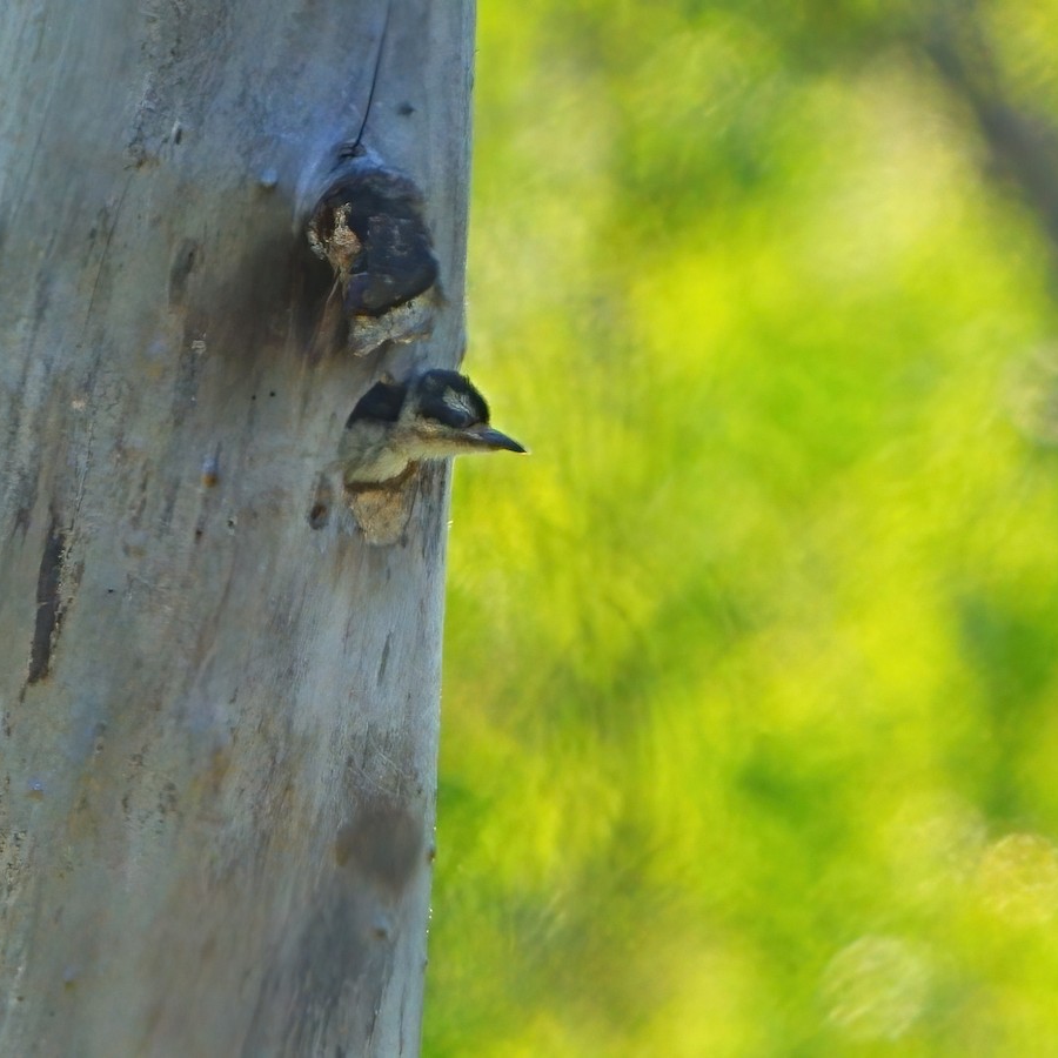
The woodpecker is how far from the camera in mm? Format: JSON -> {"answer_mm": 705}
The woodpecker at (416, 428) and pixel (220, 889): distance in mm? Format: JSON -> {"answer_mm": 158}
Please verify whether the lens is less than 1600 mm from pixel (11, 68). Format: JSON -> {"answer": true}
